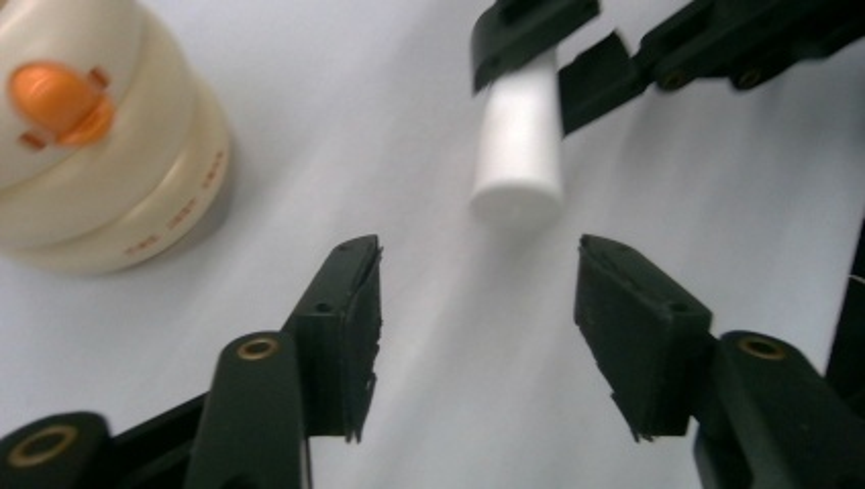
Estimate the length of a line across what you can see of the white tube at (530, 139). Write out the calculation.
Real span ≈ 2.3 cm
Edges: (480, 139), (560, 139)
Span in the image = 560 − 480 = 80 px
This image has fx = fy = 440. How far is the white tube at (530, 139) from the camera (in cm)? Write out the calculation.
Distance from the camera = focal length × real span / span in the image = 440 × 2.3 / 80 = 12.6 cm
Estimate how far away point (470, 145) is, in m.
0.209
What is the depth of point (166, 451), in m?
0.064
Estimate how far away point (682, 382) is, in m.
0.070
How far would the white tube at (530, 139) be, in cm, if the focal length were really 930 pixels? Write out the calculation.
Distance from the camera = focal length × real span / span in the image = 930 × 2.3 / 80 = 26.7 cm
